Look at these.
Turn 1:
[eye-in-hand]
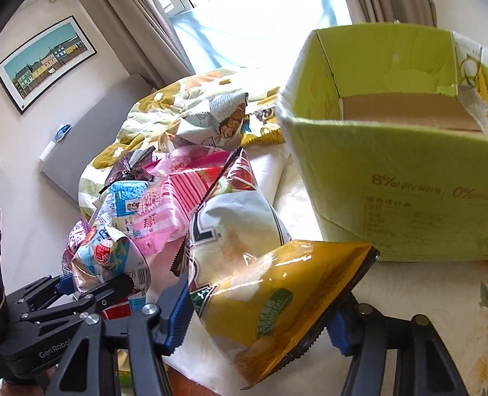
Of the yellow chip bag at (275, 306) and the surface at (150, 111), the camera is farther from the surface at (150, 111).
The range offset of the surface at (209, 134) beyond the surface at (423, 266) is 16.0 cm.
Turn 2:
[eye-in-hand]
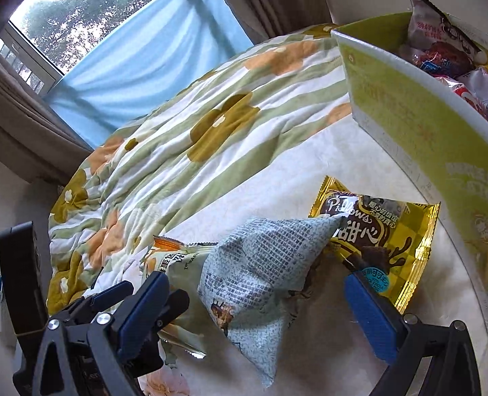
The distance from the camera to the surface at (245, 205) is 23.8 cm.
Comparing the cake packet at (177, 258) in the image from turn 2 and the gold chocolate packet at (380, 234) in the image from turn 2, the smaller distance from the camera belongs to the gold chocolate packet.
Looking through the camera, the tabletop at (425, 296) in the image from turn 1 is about 9.7 cm away.
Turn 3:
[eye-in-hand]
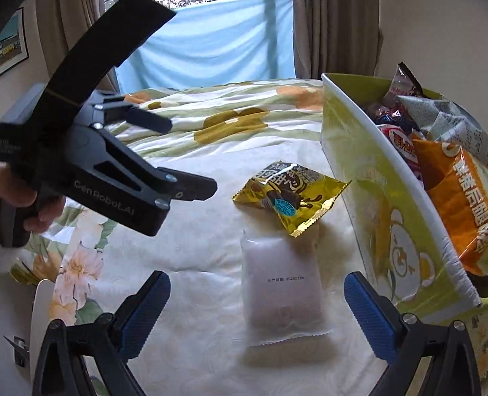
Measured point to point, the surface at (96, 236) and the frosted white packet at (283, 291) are 26.4 cm apart.
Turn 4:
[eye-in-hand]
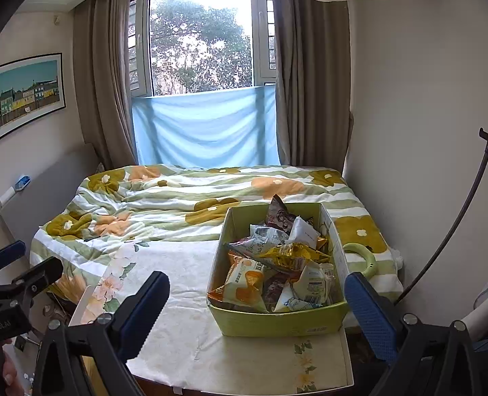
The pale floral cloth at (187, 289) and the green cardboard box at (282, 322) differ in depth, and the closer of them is the green cardboard box.
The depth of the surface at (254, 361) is 30.4 cm.
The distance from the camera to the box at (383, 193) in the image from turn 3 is 12.7 cm.
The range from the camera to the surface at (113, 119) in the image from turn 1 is 113.2 cm.
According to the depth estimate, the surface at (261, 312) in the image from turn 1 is 7.0 cm from the camera.
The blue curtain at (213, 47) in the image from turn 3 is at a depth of 110.5 cm.
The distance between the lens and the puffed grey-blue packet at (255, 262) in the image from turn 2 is 11.6 cm.
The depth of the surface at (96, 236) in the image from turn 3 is 24.3 cm.
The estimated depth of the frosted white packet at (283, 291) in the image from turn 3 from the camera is 14.3 cm.
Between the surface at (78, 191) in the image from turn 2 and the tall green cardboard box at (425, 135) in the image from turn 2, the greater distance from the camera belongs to the surface at (78, 191) in the image from turn 2.
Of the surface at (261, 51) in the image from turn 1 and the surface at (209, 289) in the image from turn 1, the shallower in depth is the surface at (209, 289) in the image from turn 1.
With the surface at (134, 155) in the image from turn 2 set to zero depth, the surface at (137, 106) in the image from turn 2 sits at 38.7 cm.
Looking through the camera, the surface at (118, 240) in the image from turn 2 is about 64.5 cm away.
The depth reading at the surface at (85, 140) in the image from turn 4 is 140.2 cm.
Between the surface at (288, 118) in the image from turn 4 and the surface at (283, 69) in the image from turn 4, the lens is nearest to the surface at (283, 69) in the image from turn 4.
